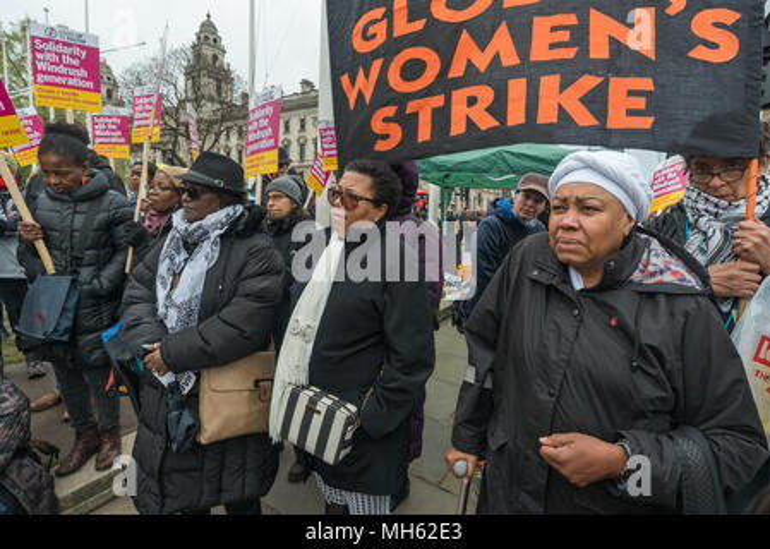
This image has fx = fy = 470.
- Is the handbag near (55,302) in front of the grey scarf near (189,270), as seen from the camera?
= No.
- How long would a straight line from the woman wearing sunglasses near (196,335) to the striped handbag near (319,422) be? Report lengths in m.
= 0.51
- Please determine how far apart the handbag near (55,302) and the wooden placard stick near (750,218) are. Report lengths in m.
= 2.60
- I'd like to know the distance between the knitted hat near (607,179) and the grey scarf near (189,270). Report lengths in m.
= 1.38
